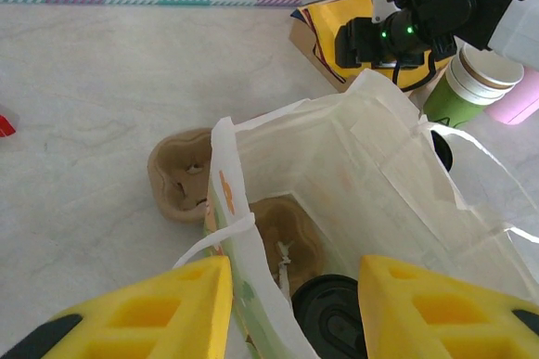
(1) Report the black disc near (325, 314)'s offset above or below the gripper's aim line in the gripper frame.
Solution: 6.8 inches down.
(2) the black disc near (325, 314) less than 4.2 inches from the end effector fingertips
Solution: No.
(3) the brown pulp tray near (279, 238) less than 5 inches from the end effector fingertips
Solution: No.
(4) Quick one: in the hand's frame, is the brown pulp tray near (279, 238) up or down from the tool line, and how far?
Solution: 8.6 inches down.
